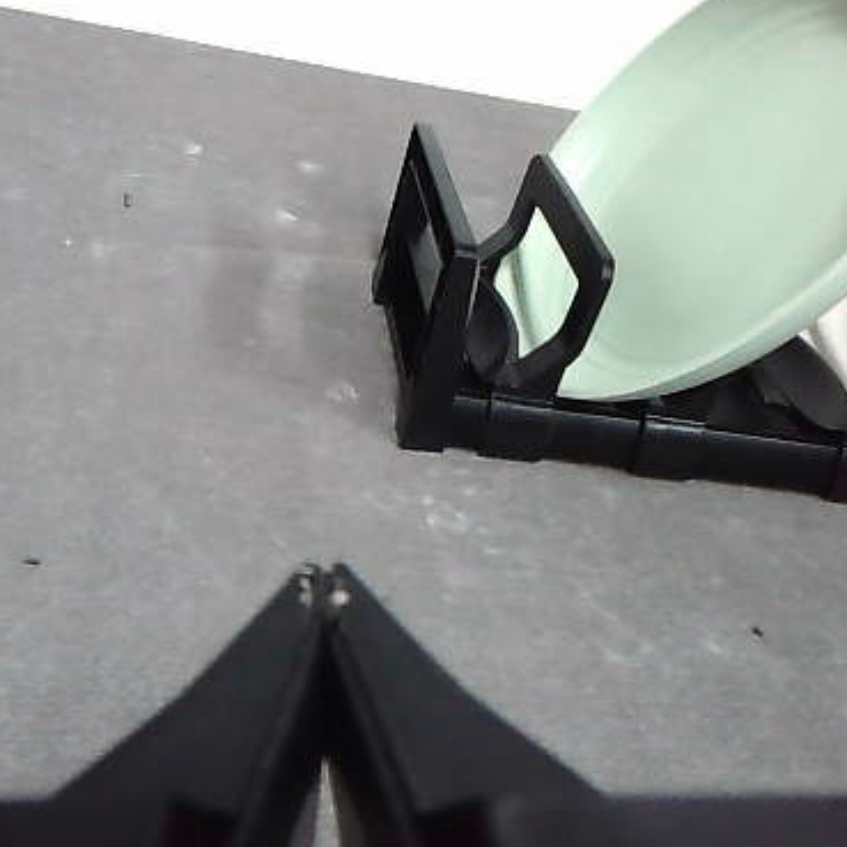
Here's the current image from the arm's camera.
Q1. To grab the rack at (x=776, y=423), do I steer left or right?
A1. Right

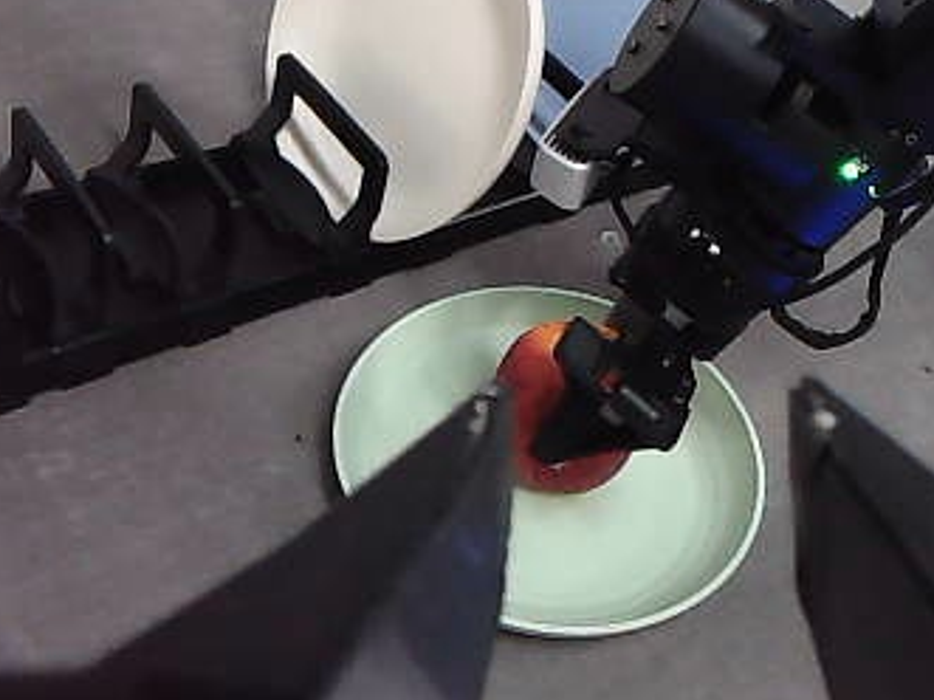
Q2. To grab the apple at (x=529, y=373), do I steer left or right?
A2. Left

